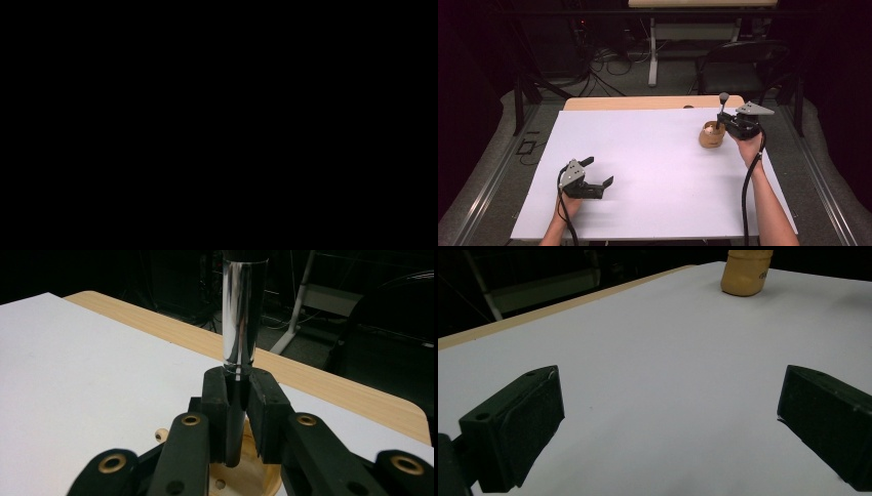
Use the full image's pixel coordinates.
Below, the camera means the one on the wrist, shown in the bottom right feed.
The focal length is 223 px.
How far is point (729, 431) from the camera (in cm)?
16.9
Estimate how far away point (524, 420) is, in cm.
6.7
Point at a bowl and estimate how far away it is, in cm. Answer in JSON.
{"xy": [746, 274], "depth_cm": 36.5}
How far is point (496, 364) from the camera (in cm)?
25.1
